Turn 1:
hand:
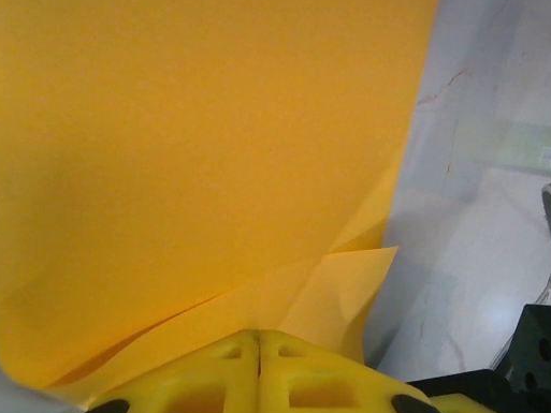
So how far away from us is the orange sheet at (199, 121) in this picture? roughly 3 inches
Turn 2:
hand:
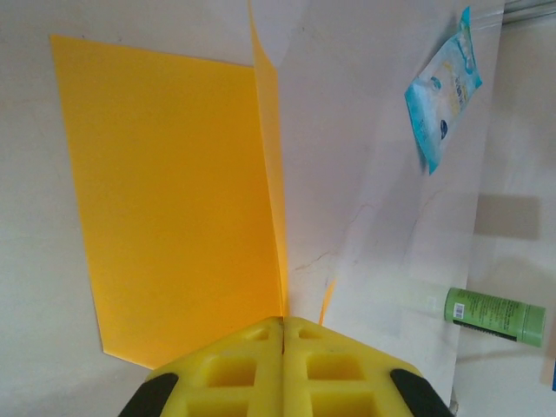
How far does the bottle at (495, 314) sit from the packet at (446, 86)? roughly 11 inches
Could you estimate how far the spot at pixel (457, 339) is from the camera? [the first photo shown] roughly 10 inches
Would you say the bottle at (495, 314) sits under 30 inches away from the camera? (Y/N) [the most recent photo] Y
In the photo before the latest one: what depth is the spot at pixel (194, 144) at roughly 3 inches
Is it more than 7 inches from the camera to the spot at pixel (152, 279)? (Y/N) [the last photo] N
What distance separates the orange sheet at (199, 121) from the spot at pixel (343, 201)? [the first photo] roughly 2 inches
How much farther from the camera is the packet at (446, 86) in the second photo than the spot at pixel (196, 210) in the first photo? 10 inches
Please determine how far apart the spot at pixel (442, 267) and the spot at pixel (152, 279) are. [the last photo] roughly 16 inches
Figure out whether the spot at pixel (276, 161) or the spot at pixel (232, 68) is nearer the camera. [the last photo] the spot at pixel (232, 68)
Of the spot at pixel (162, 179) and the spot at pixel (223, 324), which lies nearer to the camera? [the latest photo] the spot at pixel (162, 179)
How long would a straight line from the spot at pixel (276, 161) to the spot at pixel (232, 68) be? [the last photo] roughly 2 inches
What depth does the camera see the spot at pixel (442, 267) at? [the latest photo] roughly 17 inches
